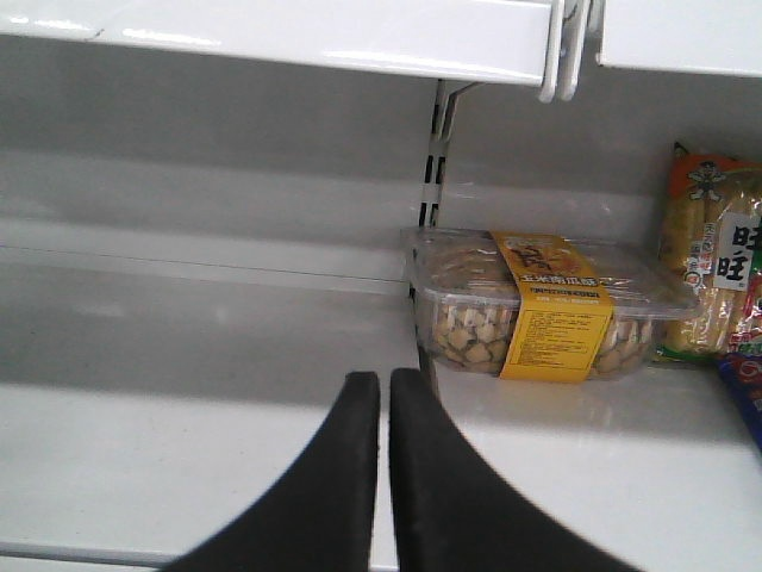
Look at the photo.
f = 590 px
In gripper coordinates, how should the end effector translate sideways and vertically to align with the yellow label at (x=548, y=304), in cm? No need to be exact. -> The gripper should go 13 cm to the right and 12 cm down.
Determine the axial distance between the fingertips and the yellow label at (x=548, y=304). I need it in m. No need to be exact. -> Approximately 0.32 m.
